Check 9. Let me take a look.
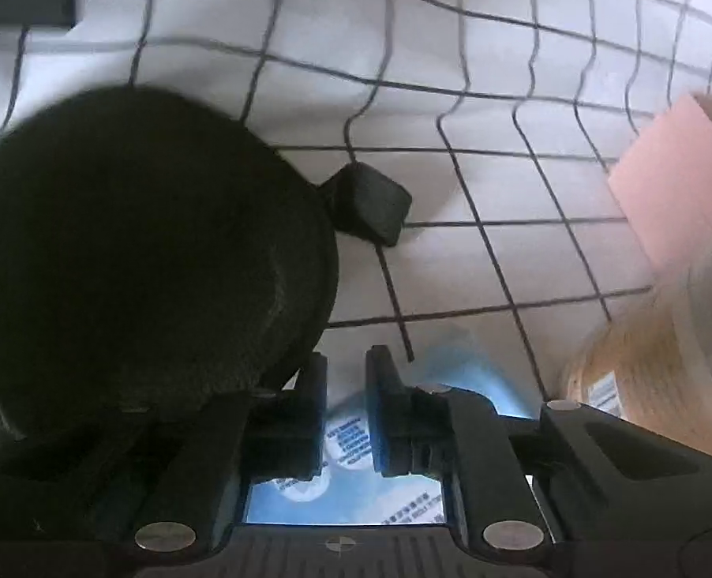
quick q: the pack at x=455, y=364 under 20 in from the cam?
Yes
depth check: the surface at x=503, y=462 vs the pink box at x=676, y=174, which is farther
My answer is the pink box at x=676, y=174.
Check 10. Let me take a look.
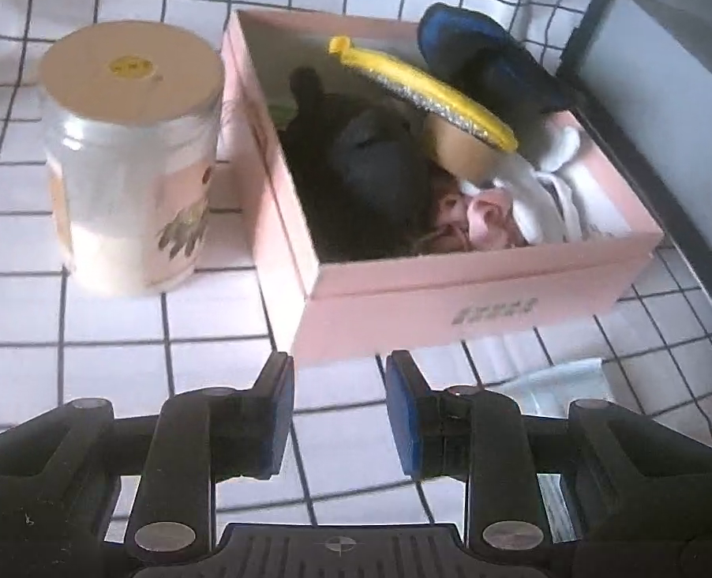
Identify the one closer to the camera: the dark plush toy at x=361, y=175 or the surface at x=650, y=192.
The dark plush toy at x=361, y=175 is nearer the lens.
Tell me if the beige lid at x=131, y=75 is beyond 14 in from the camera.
No
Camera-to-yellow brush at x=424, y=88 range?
Roughly 10.9 in from the viewpoint.
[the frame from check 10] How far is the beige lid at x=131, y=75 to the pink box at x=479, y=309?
I'd say 7.5 in.
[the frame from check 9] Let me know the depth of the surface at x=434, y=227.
Roughly 9.4 in.
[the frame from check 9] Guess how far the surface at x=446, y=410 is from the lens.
Depth: 4.1 in.
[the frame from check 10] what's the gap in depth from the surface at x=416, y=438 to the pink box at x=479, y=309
Looks like 7.0 in.
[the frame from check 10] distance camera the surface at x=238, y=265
I'd say 11.9 in.
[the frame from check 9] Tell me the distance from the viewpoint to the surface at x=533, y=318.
Estimated at 9.0 in.
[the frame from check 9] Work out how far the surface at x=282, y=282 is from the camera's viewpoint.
Its depth is about 6.7 in.
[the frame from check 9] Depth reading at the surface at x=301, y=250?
7.0 in or so.
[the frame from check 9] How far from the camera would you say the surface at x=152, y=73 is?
Its depth is about 8.0 in.
